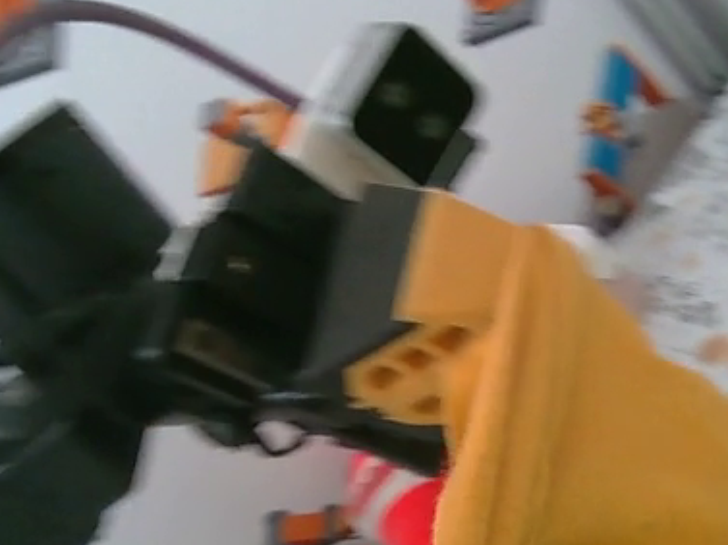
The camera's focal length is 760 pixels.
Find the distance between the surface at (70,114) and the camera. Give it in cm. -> 26.9 centimeters.
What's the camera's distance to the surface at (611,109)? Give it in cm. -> 77.3 centimeters.
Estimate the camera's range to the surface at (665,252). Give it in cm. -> 64.9 centimeters.
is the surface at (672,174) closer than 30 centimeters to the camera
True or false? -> False.
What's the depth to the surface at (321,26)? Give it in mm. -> 675 millimeters.
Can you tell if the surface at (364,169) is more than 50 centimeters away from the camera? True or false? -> False.
